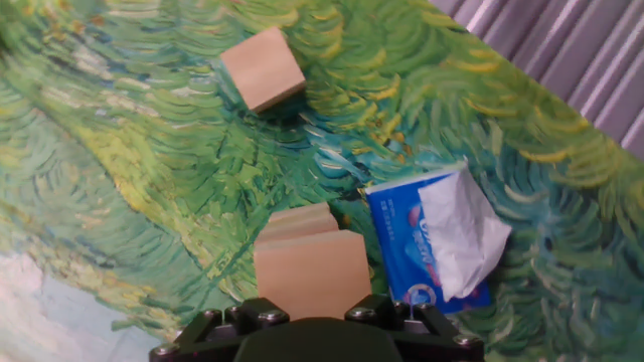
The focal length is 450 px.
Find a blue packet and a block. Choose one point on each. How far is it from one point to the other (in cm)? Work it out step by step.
Blue packet: pixel (392, 196), depth ≈ 45.2 cm
Block: pixel (267, 75), depth ≈ 43.0 cm
Gap across the image ≈ 16.8 cm
Depth gap = 45.2 - 43.0 = 2.2 cm
Distance = sqrt(gap across the image^2 + depth gap^2) = sqrt(16.8^2 + 2.2^2) = 16.9 cm
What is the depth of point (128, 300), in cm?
48.5
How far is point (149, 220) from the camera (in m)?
0.482
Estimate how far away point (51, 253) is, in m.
0.478
